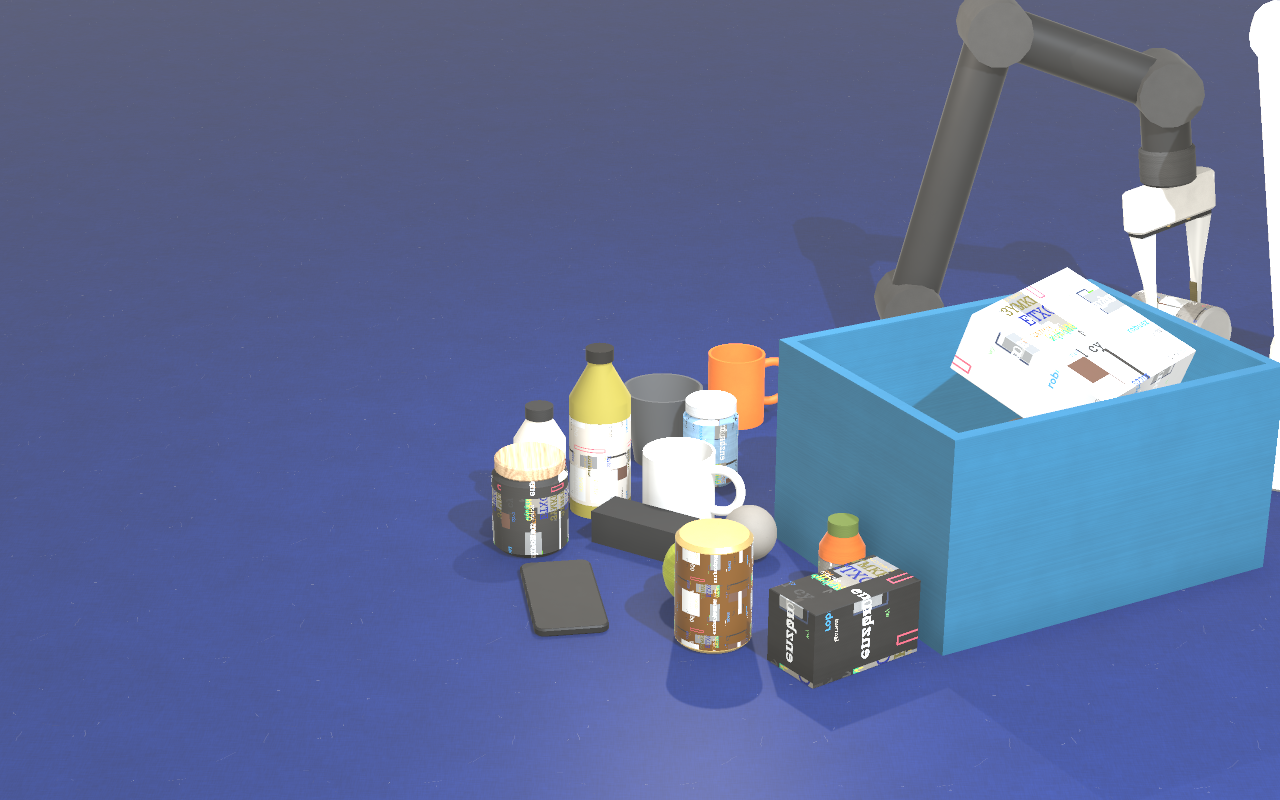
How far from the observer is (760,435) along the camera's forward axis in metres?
2.66

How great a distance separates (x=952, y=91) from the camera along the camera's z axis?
2635mm

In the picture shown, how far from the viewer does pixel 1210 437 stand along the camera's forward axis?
7.341 feet

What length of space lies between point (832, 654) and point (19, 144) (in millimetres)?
2194

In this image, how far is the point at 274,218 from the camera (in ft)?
11.26

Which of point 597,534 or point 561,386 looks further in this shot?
point 561,386

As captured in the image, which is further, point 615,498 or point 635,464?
point 635,464

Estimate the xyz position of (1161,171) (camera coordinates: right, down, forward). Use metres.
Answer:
(0.606, -0.266, 2.663)

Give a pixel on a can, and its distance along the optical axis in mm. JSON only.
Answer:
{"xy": [713, 585], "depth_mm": 2130}

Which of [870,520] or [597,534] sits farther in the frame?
[597,534]

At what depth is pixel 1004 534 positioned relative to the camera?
2.15 metres

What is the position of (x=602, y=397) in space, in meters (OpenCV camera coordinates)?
(-0.039, -0.003, 2.394)

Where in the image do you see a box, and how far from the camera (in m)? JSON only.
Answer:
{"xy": [1066, 348], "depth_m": 2.239}

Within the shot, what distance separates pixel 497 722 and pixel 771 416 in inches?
30.51

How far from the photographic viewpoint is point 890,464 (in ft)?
7.15

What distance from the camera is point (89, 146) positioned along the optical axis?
12.463 feet

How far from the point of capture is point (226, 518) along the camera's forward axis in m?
2.44

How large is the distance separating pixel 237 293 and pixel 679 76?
1.38 meters

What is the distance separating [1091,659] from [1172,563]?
6.96 inches
